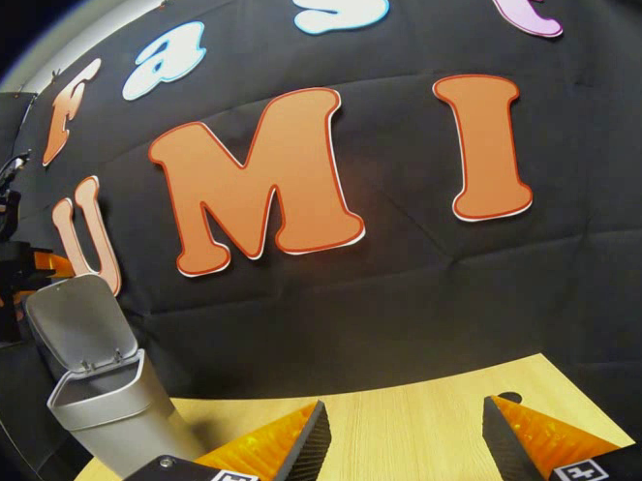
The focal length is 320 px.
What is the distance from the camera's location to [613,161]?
21.35 inches

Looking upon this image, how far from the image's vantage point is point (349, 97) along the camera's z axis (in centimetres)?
57.3

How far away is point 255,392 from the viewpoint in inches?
26.70

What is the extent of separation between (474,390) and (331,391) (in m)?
0.35

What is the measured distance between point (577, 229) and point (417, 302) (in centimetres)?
47.2

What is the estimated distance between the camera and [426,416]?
0.53 m

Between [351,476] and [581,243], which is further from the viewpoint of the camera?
[581,243]

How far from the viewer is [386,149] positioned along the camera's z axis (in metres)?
0.59

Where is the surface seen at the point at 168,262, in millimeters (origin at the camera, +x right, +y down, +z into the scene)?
(-344, 46, 635)

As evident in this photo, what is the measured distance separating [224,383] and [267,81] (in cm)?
78.9

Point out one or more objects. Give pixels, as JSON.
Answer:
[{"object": "grey desktop bin", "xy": [116, 417]}]

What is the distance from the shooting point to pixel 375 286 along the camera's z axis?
628mm

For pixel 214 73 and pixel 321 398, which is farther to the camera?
pixel 321 398

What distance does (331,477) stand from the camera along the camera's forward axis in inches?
16.09

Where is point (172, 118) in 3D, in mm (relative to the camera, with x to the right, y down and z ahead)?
(-344, -307, 585)

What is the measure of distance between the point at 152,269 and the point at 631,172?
1.30 meters

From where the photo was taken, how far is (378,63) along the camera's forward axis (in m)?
0.56

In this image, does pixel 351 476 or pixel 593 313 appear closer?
pixel 351 476
